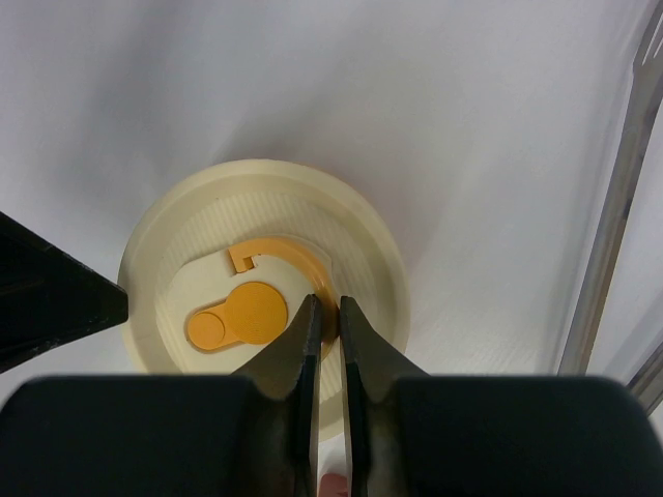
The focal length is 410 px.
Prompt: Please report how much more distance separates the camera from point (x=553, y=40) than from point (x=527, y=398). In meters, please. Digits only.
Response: 0.166

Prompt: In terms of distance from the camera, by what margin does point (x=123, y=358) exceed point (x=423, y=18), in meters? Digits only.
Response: 0.032

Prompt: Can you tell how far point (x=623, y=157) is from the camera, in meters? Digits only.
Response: 0.198

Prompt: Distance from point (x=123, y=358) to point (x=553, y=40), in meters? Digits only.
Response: 0.288

